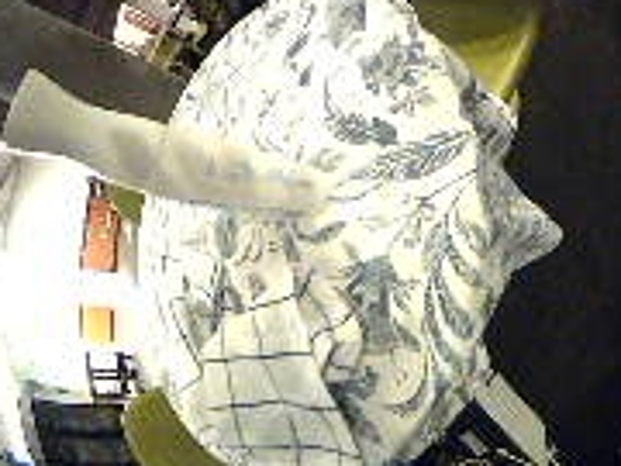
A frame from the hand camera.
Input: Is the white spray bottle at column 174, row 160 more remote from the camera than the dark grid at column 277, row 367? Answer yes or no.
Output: No.
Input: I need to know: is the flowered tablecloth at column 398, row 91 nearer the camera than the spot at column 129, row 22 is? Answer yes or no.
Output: Yes.
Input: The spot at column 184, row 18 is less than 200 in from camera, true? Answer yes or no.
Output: Yes.
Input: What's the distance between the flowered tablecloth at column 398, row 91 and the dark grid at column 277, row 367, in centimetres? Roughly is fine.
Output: About 30 cm apart.
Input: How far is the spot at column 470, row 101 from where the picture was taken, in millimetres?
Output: 264 mm.
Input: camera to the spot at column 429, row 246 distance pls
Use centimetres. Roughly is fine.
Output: I'd estimate 19 cm.
